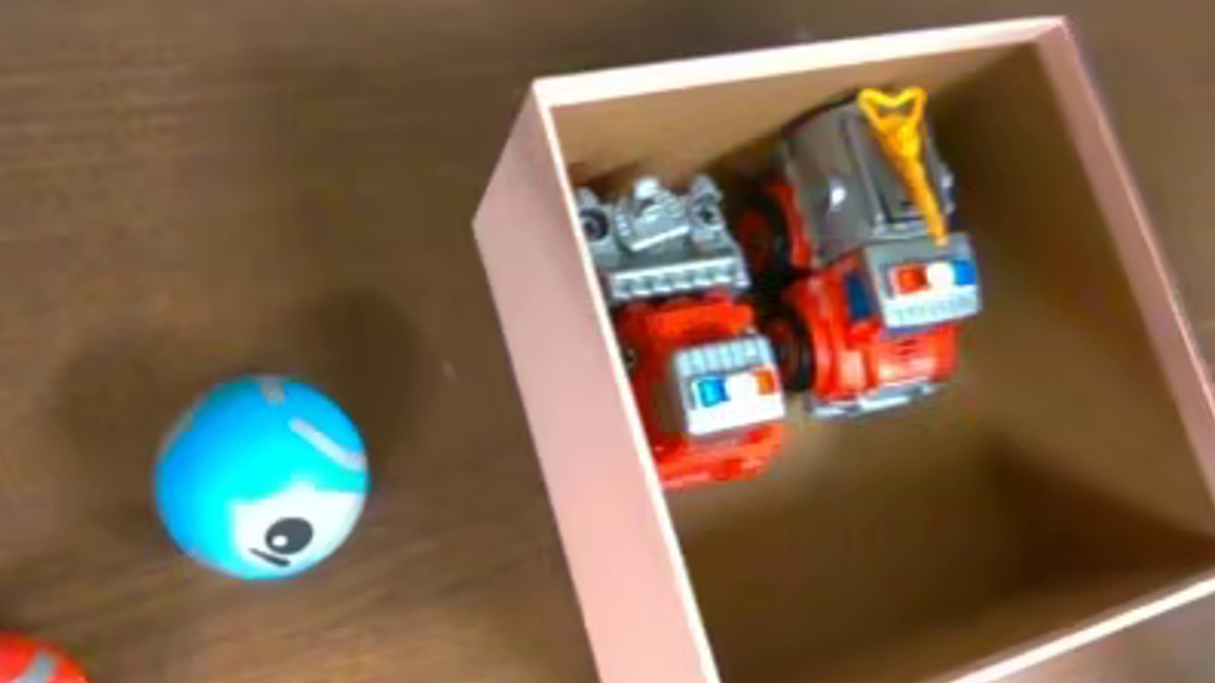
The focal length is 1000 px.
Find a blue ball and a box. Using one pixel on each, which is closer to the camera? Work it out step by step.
Blue ball: pixel (261, 467), depth ≈ 27.0 cm
Box: pixel (990, 522), depth ≈ 38.5 cm
Depths: 27.0 < 38.5
Closer: blue ball
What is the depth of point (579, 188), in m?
0.332
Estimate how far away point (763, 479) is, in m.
0.365
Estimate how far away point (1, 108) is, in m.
0.330
